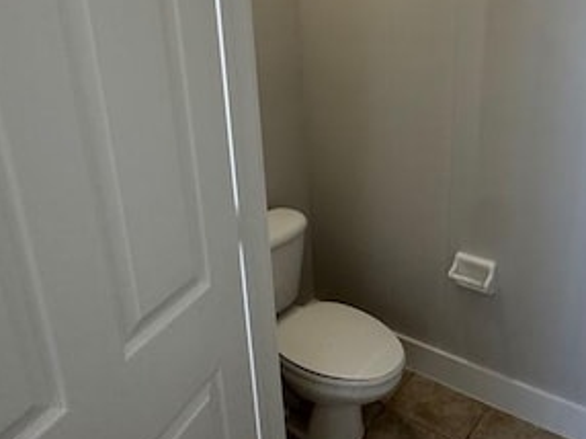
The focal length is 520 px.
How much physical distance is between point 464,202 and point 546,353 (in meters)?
0.60

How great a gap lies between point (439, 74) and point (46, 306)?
4.44 feet

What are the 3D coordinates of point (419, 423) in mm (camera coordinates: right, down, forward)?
(482, 742, 1932)

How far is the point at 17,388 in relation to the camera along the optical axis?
677 millimetres

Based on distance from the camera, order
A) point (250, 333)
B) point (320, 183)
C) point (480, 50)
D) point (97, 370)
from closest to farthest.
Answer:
point (97, 370)
point (250, 333)
point (480, 50)
point (320, 183)

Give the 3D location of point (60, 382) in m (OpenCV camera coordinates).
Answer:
(-0.28, 0.20, 0.73)

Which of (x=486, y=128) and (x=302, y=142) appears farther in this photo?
(x=302, y=142)

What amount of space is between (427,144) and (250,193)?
0.89 m

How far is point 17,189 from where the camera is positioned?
62cm

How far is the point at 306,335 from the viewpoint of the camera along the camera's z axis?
1.80m

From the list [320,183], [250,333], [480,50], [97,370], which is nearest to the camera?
[97,370]

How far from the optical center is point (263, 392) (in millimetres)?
1270

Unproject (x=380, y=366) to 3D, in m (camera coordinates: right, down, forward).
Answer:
(0.29, 0.45, 1.64)

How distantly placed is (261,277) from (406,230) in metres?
0.94

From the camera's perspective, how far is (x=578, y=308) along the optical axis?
5.26 feet

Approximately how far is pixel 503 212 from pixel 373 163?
51 cm

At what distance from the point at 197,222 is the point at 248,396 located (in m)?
0.47

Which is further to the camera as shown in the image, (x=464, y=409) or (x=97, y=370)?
(x=464, y=409)

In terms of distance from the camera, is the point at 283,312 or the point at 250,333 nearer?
the point at 250,333

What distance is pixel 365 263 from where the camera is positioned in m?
2.14

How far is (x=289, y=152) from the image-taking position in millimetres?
2023

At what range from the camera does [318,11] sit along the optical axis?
1.82m

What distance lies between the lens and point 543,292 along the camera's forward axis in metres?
1.66
